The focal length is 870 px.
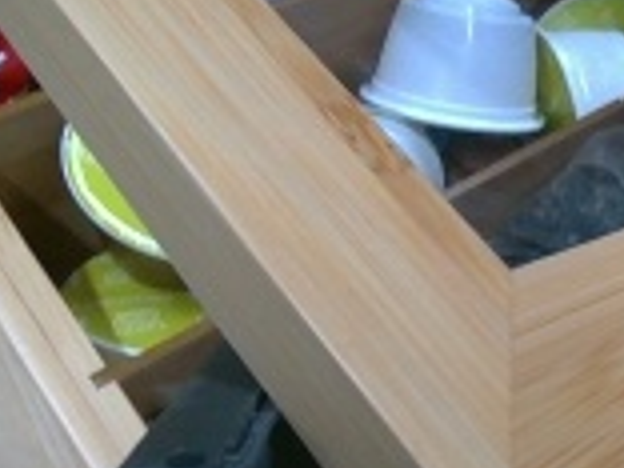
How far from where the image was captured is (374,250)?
88 millimetres

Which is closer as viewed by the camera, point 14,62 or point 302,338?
point 302,338

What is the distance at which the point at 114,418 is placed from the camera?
16.5cm

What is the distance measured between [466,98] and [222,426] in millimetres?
165

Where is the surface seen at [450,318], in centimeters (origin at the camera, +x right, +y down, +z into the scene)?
(1.4, 0.8, 8.5)

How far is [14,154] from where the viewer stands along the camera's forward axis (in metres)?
0.21

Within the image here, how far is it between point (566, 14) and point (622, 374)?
19.5 centimetres

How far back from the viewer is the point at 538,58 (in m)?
0.24

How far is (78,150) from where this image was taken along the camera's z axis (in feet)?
0.65

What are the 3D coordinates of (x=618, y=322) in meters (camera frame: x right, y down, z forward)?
(0.034, 0.010, 0.092)

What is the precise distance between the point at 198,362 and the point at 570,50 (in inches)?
5.23

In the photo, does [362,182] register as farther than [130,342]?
No

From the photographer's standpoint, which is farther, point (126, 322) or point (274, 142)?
point (126, 322)

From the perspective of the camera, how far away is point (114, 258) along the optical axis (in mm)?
221

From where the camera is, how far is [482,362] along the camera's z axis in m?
0.08

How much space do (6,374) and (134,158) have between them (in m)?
0.17

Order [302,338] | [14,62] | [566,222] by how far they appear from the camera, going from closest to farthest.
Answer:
[302,338] < [566,222] < [14,62]

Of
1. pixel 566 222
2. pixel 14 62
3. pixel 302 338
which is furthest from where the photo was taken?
pixel 14 62

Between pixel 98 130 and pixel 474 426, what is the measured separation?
5.1 centimetres

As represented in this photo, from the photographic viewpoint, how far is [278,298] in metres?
0.08

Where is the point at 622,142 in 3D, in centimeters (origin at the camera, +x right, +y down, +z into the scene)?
(7.5, -2.3, 20.2)

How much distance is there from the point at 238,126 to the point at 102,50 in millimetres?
16

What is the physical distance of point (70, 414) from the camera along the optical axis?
0.17 m
